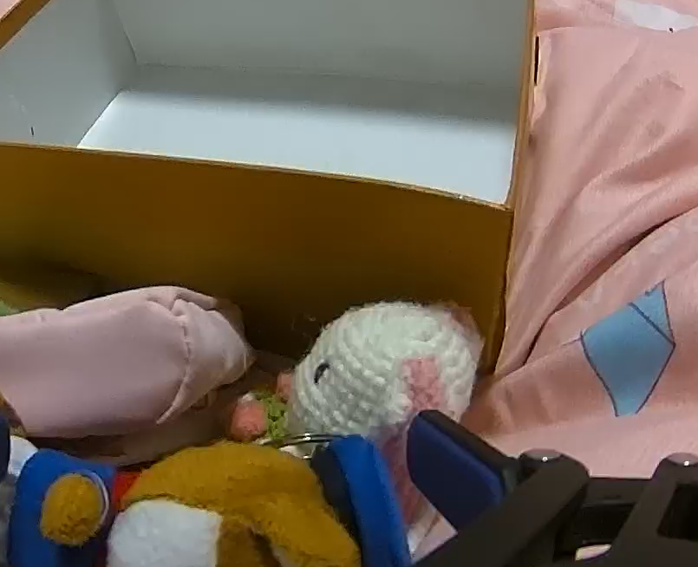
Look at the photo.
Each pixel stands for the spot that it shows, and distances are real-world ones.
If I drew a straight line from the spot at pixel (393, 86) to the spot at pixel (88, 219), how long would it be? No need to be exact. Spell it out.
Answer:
Nine inches
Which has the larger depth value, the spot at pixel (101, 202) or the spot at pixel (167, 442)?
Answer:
The spot at pixel (101, 202)
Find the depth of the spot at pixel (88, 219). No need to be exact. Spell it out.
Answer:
Ten inches
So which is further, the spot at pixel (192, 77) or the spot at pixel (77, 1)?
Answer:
The spot at pixel (192, 77)
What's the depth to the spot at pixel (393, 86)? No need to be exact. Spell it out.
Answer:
Sixteen inches
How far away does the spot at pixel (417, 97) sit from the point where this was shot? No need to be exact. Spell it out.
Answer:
Sixteen inches
